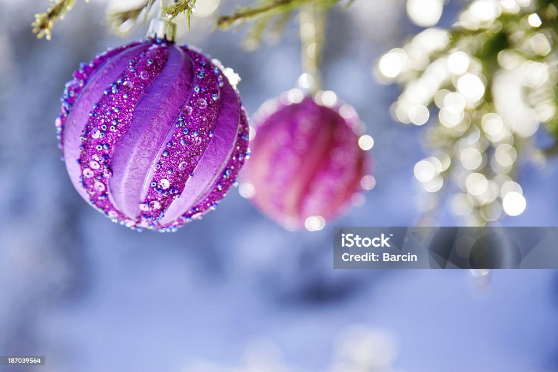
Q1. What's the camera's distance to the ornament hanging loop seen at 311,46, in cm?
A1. About 38.5 centimetres

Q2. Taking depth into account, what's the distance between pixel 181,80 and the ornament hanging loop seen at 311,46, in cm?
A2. About 15.0 centimetres

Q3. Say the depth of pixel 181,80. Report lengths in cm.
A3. About 25.4 centimetres

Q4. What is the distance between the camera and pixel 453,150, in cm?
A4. About 44.3 centimetres

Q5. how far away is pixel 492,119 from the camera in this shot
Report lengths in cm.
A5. About 41.5 centimetres

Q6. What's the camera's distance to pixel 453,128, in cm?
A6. About 43.9 centimetres

